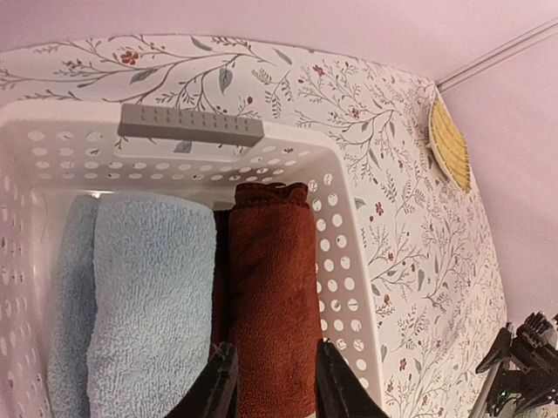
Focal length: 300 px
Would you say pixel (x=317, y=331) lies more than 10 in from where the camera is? no
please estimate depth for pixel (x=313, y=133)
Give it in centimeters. Approximately 19.0 cm.
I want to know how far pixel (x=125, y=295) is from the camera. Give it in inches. Approximately 4.7 in.
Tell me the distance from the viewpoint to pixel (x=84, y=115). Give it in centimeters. It's about 10.9 cm away.
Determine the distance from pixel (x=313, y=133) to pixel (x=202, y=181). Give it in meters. Roughly 0.086 m.
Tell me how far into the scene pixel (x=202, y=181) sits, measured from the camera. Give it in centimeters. Somewhere near 21.2 cm.
